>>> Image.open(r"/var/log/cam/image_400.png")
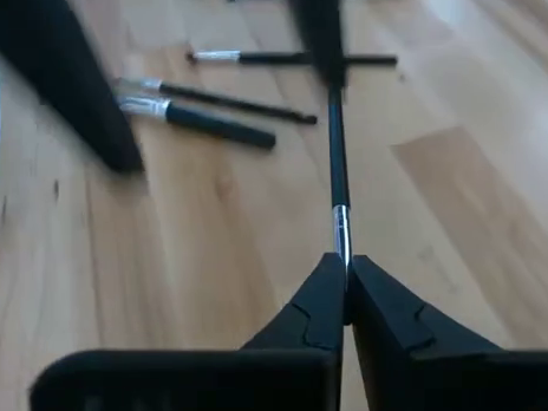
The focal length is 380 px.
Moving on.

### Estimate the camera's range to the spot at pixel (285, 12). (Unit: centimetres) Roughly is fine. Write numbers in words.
twenty-nine centimetres

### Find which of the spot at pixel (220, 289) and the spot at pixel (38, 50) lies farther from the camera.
the spot at pixel (220, 289)

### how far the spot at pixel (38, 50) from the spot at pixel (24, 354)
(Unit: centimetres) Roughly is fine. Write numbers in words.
fourteen centimetres

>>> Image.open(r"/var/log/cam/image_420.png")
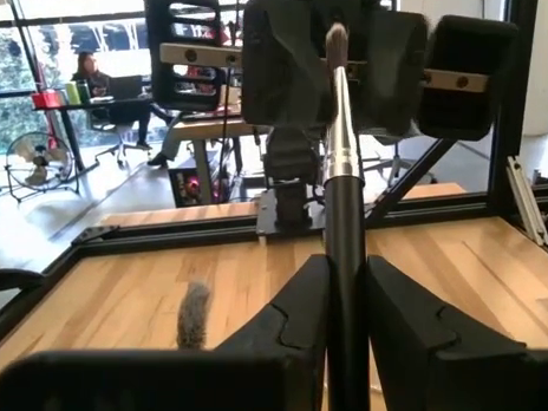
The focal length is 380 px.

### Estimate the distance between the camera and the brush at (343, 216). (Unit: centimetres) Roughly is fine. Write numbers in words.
ten centimetres

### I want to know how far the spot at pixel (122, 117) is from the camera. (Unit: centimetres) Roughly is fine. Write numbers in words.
three hundred eighty-six centimetres

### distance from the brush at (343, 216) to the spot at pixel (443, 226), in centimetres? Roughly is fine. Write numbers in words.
fifty-seven centimetres

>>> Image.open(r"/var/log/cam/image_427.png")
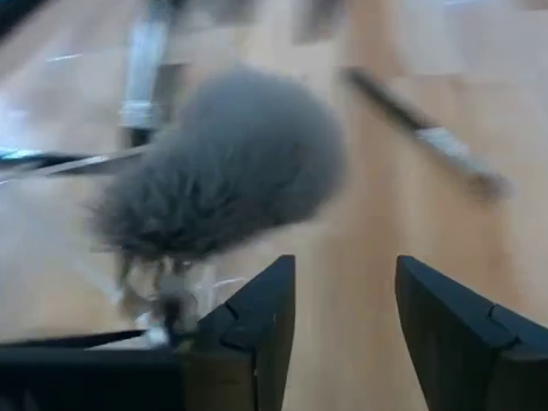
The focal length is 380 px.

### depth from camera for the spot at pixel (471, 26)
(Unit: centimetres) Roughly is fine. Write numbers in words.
twenty-seven centimetres

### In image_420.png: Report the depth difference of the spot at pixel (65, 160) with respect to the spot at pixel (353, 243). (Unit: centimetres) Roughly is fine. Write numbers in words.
three hundred eighty-one centimetres

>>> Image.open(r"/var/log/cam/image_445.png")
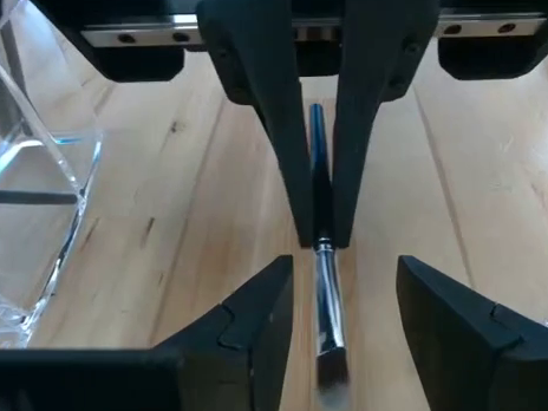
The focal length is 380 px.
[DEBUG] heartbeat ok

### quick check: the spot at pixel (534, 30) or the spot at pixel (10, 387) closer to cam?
the spot at pixel (10, 387)

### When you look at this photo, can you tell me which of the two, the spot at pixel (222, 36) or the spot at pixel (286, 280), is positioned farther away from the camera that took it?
the spot at pixel (222, 36)

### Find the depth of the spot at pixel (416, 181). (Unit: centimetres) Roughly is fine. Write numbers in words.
eighteen centimetres

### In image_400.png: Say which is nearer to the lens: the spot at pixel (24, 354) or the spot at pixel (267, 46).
the spot at pixel (24, 354)

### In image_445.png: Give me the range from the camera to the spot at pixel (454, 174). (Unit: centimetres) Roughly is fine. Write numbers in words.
eighteen centimetres

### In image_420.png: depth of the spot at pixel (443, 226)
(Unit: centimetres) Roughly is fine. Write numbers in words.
sixty-one centimetres

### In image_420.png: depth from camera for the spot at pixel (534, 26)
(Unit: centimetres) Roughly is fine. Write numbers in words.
fifty-one centimetres

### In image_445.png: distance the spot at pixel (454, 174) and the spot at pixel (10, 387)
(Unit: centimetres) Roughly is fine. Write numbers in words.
nineteen centimetres

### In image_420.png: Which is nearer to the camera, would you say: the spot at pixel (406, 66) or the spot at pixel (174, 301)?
the spot at pixel (406, 66)

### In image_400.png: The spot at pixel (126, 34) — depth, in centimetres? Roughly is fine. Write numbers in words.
twenty-nine centimetres

